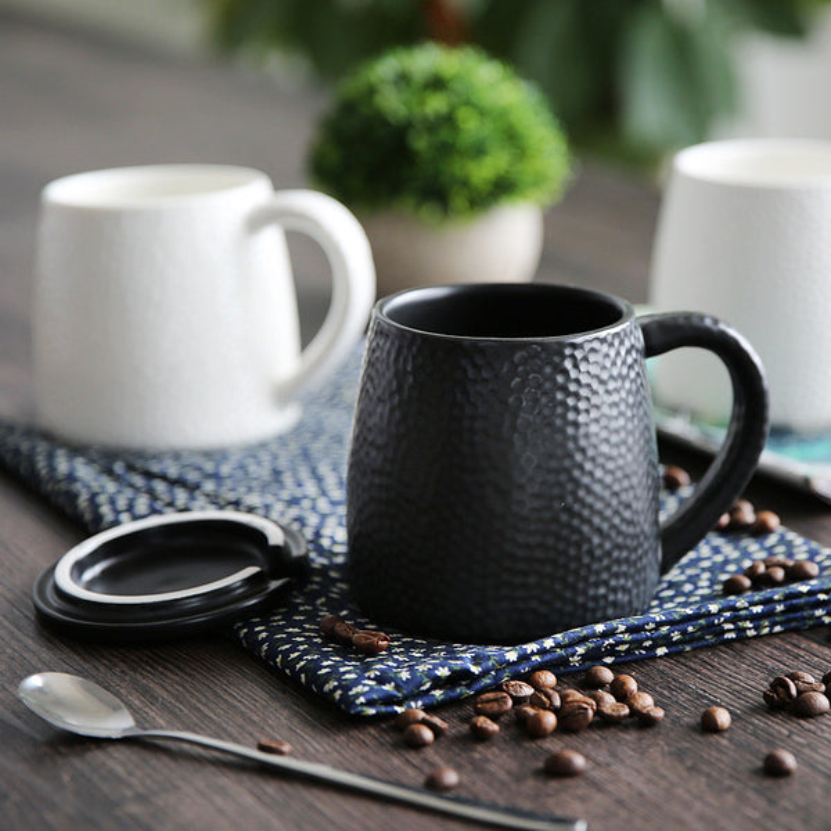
Tell me if the black ceramic mug at (x=525, y=459) would slide into a 30 cm opening without touching the sides. (Y/N) Y
The potted plant at (x=443, y=165) — how wide is it in reality? No need to be exact. 12 cm
Between the second white mug at (x=183, y=304) and the white ceramic planter at (x=456, y=248), which is further from where the shot was taken? the white ceramic planter
